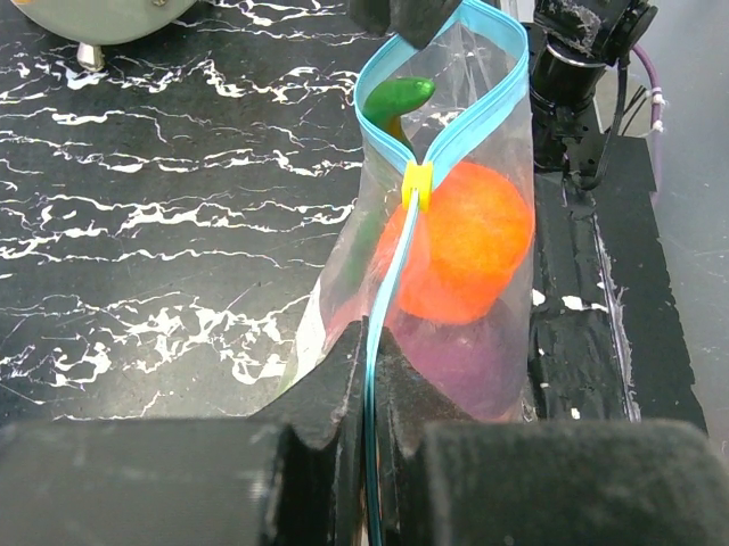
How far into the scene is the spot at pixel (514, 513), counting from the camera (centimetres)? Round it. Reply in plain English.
Approximately 3 centimetres.
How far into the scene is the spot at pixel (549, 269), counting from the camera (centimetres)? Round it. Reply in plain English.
41 centimetres or so.
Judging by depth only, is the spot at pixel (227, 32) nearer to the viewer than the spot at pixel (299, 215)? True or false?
False.
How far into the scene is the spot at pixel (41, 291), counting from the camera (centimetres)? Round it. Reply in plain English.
I'd say 40 centimetres.
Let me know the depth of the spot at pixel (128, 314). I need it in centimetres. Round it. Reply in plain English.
It's 39 centimetres away.
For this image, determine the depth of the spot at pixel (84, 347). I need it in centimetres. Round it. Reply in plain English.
Approximately 38 centimetres.
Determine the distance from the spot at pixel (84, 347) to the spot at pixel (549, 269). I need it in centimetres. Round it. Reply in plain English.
37 centimetres or so.
